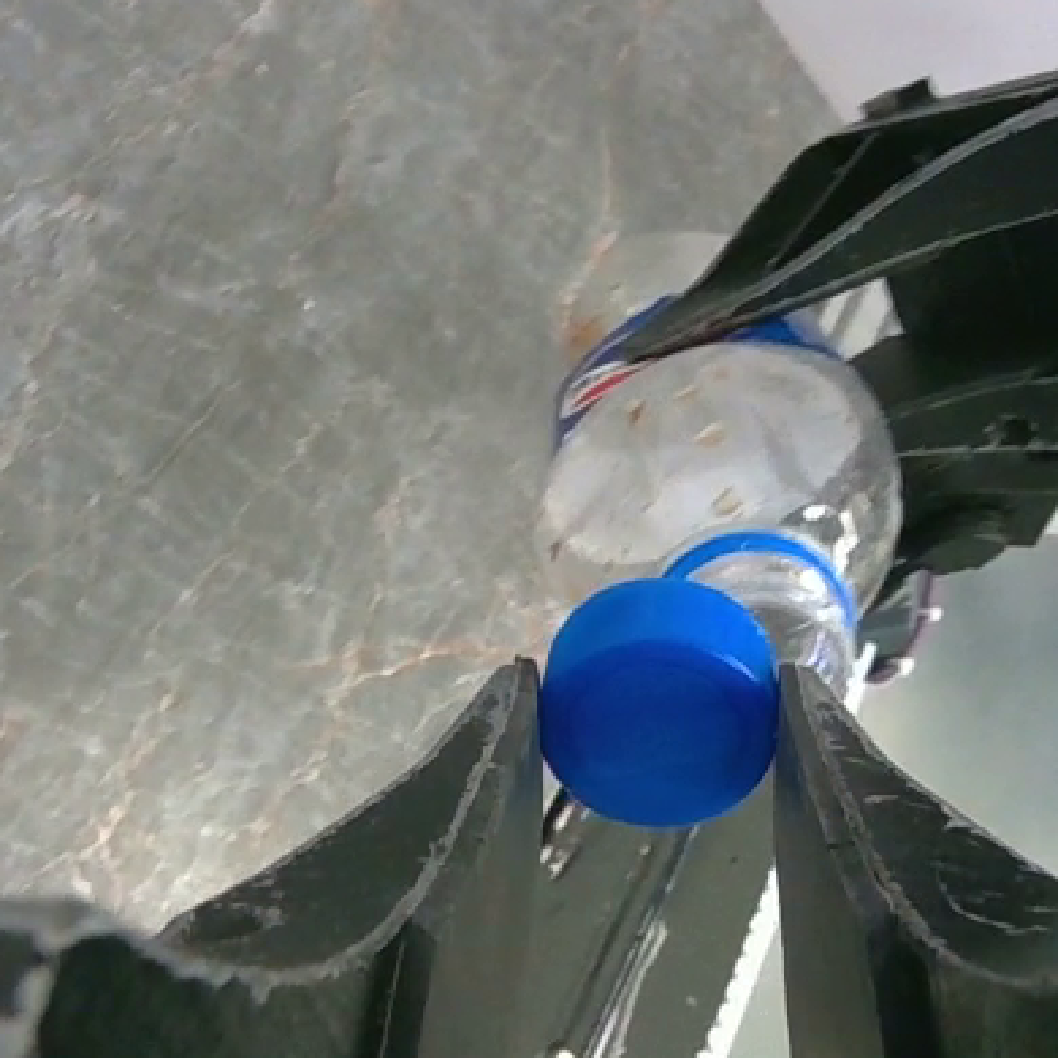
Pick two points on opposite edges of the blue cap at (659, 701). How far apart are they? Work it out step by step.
True size ~ 3.1 cm
Edges: (659, 579), (659, 826)
Size in the image = 826 - 579 = 247 px
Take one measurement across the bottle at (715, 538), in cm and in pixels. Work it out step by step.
True size ~ 6.2 cm
Edges: (542, 508), (886, 568)
Size in the image = sqrt((886 - 542)**2 + (568 - 508)**2) = 349 px
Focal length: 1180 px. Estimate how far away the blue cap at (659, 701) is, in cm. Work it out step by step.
Depth = focal length * true size / size in the image = 1180 * 3.1 / 247 = 14.8 cm
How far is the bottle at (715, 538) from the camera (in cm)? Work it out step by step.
Depth = focal length * true size / size in the image = 1180 * 6.2 / 349 = 21.0 cm
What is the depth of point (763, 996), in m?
0.514
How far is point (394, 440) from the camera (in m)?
0.441
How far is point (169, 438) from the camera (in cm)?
37.9
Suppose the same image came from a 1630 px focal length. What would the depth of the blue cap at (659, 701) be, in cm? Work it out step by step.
Depth = focal length * true size / size in the image = 1630 * 3.1 / 247 = 20.5 cm
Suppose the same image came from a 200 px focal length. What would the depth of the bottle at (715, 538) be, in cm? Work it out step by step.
Depth = focal length * true size / size in the image = 200 * 6.2 / 349 = 3.6 cm
